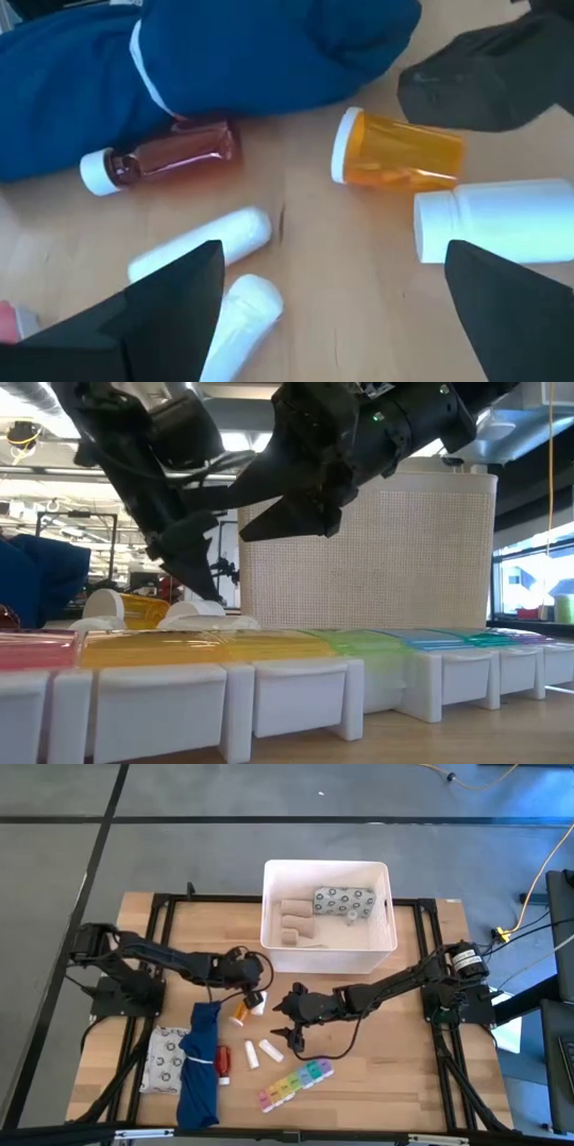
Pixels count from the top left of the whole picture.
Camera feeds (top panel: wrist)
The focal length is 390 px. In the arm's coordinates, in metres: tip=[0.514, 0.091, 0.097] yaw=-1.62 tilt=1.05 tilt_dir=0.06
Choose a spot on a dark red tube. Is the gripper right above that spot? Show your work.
Dark red tube: at (161, 158)
Going straight down, the gripper lands at: (371, 364)
Error right in the image ≈ -0.121 m
Error up in the image ≈ 0.126 m
Image right, in the arm's axes = (cos(yaw), sin(yaw)) = (cos(-1.62), sin(-1.62)) = (-0.049, -0.999)
Image up, in the arm's axes = (-sin(yaw), cos(yaw)) = (0.999, -0.049)
Move = error right × image right + error up × image up = -0.121 × (-0.049, -0.999) + 0.126 × (0.999, -0.049) = (0.132, 0.115) m
Target = tip + move = (0.514, 0.091) + (0.132, 0.115) = (0.646, 0.206) m
Length of the move = √(0.132² + 0.115²) = 0.175 m
Lined up (within 0.02 m)? 0.175 ≥ 0.02, so no
